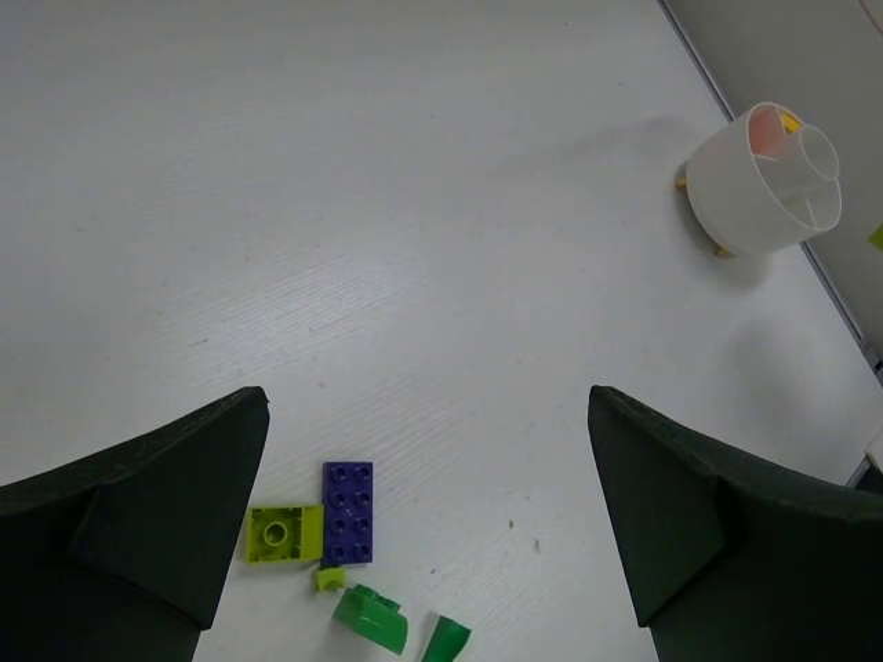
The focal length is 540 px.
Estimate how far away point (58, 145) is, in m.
0.337
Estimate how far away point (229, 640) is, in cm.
30.5
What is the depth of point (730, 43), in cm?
73.2
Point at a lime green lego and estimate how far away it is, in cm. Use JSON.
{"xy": [280, 531], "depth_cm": 31.8}
